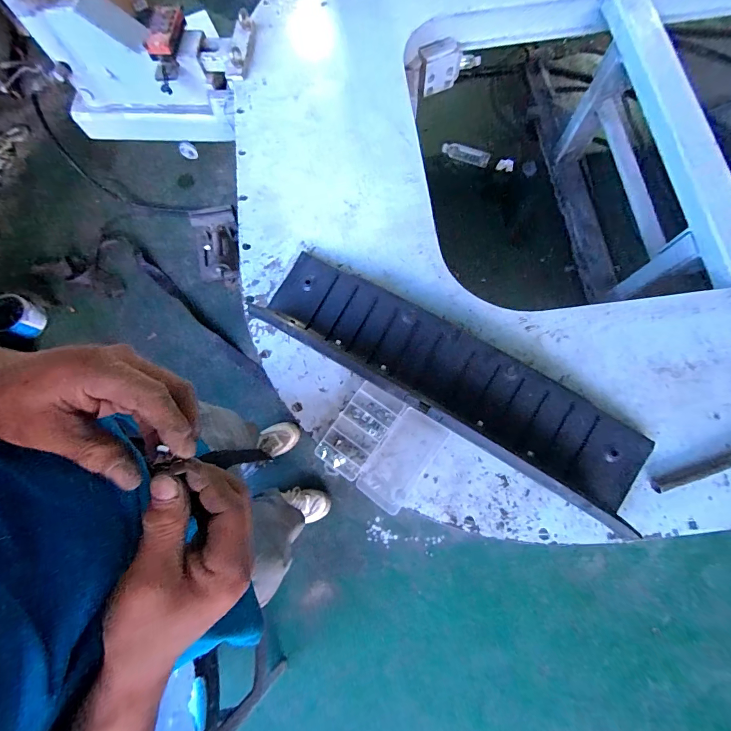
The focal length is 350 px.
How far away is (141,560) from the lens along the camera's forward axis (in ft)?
0.680

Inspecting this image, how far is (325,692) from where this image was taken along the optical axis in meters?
1.135

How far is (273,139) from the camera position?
3.233ft

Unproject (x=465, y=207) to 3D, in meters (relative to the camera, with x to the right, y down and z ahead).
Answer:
(0.467, -0.735, 1.647)

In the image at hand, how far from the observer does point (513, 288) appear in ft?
4.993

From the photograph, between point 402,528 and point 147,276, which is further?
point 147,276

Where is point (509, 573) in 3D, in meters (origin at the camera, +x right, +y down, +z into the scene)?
(0.486, 0.703, 1.194)

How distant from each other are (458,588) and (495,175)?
168.0 cm

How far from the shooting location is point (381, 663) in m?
1.155

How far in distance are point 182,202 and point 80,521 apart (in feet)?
5.788

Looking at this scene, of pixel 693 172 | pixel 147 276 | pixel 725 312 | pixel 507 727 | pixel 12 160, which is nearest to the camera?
pixel 725 312

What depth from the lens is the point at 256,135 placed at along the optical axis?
39.03 inches

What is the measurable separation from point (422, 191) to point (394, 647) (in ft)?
4.621

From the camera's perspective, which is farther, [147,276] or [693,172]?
[147,276]

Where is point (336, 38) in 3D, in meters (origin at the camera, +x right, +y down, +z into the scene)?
(-0.091, -1.015, 1.101)

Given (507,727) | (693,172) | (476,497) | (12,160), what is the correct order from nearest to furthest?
1. (476,497)
2. (693,172)
3. (507,727)
4. (12,160)

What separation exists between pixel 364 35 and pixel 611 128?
94.6cm

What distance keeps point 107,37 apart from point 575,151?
1.697 meters

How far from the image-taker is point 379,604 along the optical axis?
1.185 meters

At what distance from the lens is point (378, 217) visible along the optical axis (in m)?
0.921

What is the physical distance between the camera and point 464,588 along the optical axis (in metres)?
1.188

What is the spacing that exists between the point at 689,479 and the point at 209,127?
168.2 cm

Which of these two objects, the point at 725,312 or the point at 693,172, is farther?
the point at 693,172
